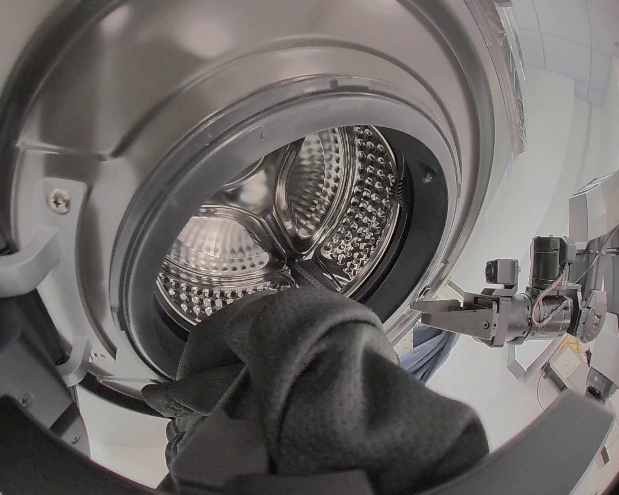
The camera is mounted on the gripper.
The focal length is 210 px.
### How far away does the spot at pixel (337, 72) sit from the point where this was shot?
I'd estimate 6.7 cm.

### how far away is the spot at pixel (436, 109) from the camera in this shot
I'd estimate 11.0 cm.

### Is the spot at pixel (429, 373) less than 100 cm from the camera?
Yep

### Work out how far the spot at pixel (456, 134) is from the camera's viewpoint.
13.6 cm or so.

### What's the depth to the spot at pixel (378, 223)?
27.1 cm, roughly.

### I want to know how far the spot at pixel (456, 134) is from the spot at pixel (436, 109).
Straight line: 4.3 cm.

